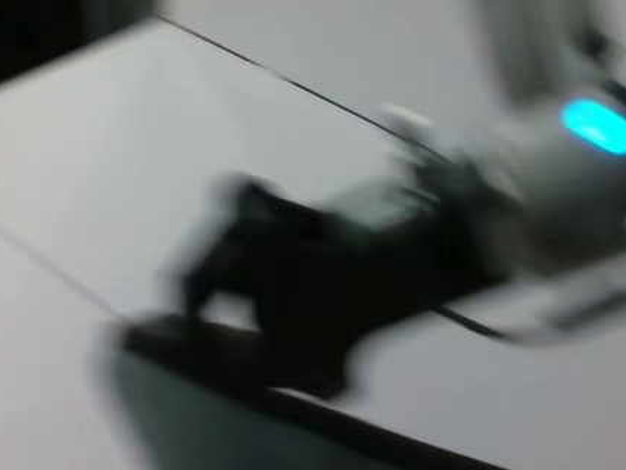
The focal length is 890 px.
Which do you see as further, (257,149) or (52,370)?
(257,149)

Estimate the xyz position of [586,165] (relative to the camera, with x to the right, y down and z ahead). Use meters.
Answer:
(0.092, -0.023, 0.305)

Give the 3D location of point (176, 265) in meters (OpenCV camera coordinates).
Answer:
(-0.114, 0.026, 0.745)

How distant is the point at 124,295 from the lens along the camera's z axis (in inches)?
28.14

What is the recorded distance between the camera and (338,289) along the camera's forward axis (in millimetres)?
338

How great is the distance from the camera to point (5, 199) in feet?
2.59

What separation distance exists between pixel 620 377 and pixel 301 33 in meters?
0.48

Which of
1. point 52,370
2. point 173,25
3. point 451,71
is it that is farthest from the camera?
point 173,25

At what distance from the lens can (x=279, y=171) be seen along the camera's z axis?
2.812 feet

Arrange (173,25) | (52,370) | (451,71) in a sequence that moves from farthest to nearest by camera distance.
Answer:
1. (173,25)
2. (451,71)
3. (52,370)

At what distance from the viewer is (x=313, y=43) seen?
94.1 centimetres

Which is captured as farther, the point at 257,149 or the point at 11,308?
the point at 257,149

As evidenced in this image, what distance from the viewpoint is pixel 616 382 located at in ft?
2.24

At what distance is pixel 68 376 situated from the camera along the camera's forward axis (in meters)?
0.65

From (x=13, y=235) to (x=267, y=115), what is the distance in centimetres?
29.7

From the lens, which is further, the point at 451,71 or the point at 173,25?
the point at 173,25

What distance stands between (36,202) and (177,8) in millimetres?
368

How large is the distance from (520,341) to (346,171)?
0.816 ft

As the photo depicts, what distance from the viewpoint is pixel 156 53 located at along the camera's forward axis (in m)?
1.01

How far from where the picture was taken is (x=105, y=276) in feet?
2.40

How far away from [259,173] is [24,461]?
0.36 meters

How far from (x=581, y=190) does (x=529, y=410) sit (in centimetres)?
38.6

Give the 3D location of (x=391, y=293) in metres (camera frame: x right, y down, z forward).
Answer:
(0.029, 0.022, 0.338)
